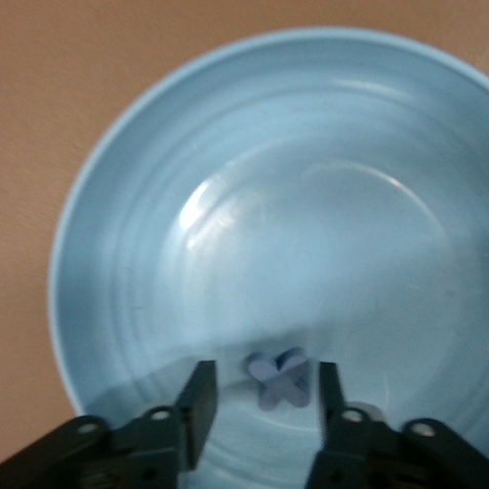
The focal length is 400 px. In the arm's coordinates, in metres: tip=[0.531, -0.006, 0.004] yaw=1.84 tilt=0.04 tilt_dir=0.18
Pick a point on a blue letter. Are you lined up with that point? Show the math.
Blue letter: pixel (276, 377)
Going straight down, the gripper lands at: (266, 395)
Offset right in the image ≈ 0.004 m
Offset up in the image ≈ 0.008 m
Image right, in the arm's axes = (cos(yaw), sin(yaw)) = (cos(1.84), sin(1.84)) = (-0.266, 0.964)
Image up, in the arm's axes = (-sin(yaw), cos(yaw)) = (-0.964, -0.266)
Move = offset right × image right + offset up × image up = 0.004 × (-0.266, 0.964) + 0.008 × (-0.964, -0.266) = (-0.009, 0.002) m
Goal = tip + move = (0.531, -0.006) + (-0.009, 0.002) = (0.522, -0.004) m
Length of the move = √((-0.009)² + 0.002²) = 0.009 m
Lined up (within 0.02 m)? 0.009 < 0.02, so yes
